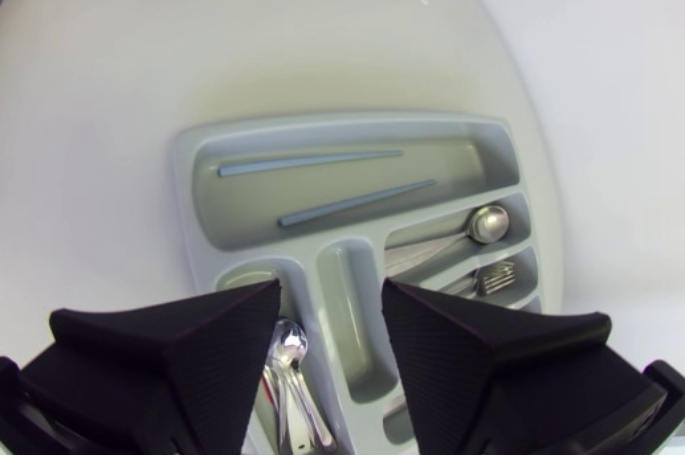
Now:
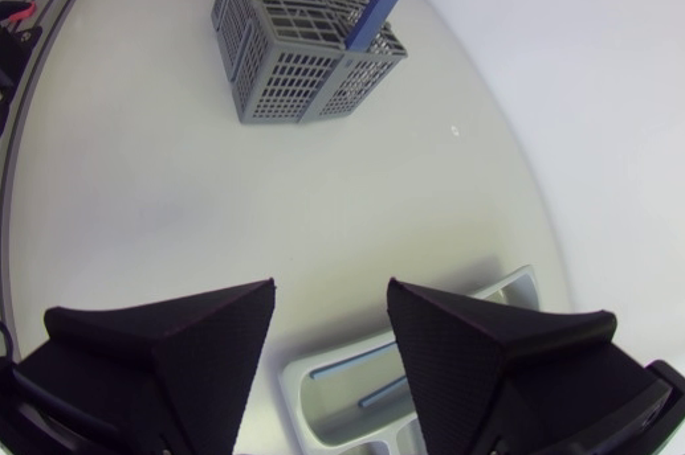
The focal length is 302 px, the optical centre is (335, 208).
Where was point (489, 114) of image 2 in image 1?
[466, 3]
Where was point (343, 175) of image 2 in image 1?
[286, 3]
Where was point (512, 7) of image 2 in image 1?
out of view
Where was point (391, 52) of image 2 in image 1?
out of view
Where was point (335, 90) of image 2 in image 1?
out of view
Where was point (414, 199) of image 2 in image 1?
[364, 34]
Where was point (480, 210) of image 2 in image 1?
[446, 68]
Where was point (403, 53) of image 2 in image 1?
out of view
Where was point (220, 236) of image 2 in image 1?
[151, 39]
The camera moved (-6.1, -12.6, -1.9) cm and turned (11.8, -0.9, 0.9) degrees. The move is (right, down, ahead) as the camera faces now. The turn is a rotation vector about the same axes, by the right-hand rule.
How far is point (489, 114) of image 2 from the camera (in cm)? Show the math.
Match in image 1: (466, 3)
Lens distortion: too large to triangulate
Estimated depth ~ 59.4 cm
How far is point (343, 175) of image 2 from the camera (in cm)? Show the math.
Match in image 1: (286, 3)
Lens distortion: too large to triangulate
Estimated depth ~ 33.0 cm
